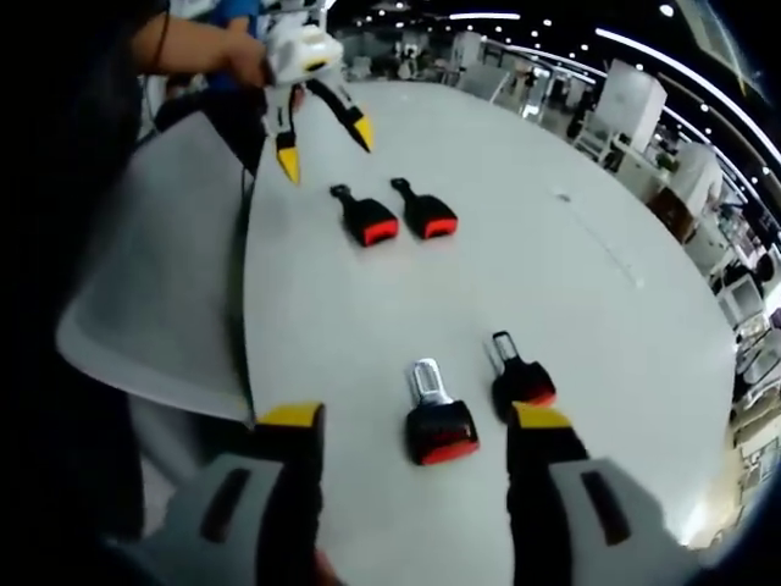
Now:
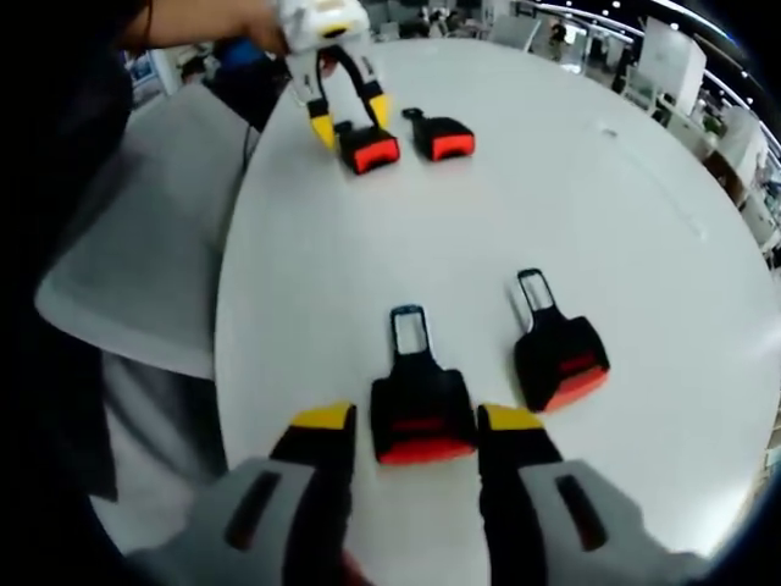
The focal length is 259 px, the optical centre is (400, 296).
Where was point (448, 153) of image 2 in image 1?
[436, 232]
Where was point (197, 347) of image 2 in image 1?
[226, 392]
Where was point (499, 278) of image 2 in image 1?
[478, 338]
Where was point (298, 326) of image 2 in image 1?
[333, 376]
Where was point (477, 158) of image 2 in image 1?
[458, 235]
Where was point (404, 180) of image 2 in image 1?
[400, 253]
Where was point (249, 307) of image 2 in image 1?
[281, 358]
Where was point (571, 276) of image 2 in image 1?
[527, 333]
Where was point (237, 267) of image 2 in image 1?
[260, 320]
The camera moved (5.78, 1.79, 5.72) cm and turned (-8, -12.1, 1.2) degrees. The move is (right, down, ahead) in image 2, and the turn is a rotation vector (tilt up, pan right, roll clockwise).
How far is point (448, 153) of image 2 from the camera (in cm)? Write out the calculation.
In image 1: (436, 232)
Lens distortion: too large to triangulate
Depth by eye: about 22.6 cm
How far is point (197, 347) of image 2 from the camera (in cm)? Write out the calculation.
In image 1: (226, 392)
Lens distortion: too large to triangulate
Depth by eye: about 16.4 cm
